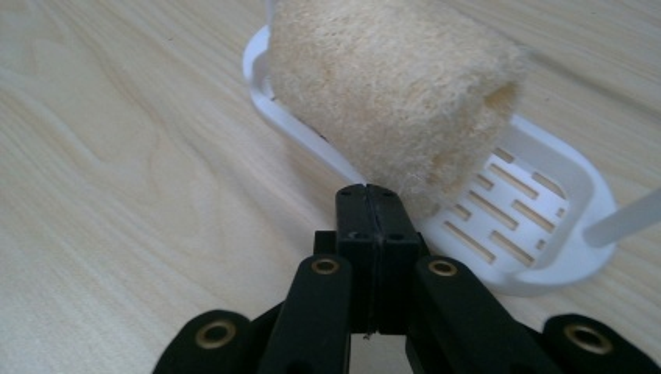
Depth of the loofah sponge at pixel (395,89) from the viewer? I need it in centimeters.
Approximately 9.7 centimeters.

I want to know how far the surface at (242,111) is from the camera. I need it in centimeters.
Approximately 15.8 centimeters.

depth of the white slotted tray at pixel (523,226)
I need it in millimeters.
Approximately 131 millimeters.

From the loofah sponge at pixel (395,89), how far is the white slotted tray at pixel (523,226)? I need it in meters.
Approximately 0.079 meters.

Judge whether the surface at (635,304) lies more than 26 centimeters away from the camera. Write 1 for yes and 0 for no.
0

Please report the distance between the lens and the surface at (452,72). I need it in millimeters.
Approximately 92 millimeters.

